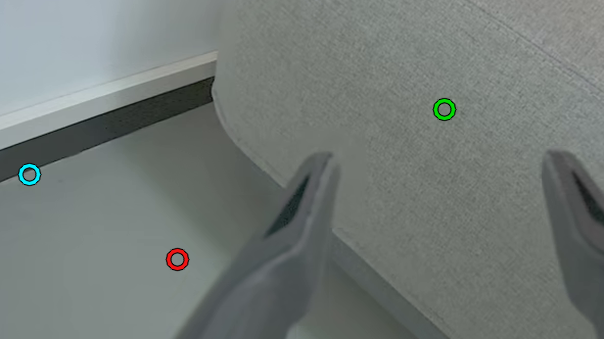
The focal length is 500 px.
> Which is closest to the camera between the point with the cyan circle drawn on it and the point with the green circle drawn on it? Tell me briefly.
The point with the green circle drawn on it is in front.
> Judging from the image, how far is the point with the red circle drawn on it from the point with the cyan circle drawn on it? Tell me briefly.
Approximately 0.167 m.
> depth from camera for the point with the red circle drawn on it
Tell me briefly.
Around 0.510 m.
